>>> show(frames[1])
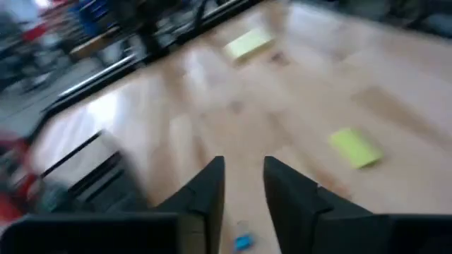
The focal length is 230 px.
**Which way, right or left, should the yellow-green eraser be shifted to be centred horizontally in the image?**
Left.

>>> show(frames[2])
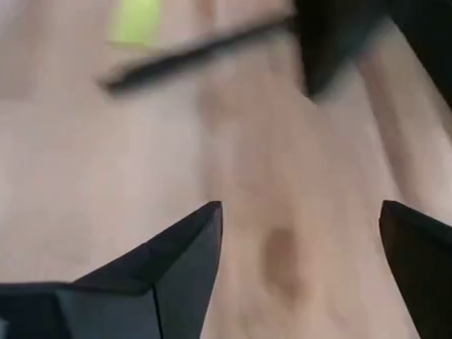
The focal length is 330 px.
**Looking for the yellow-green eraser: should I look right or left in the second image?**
Left.

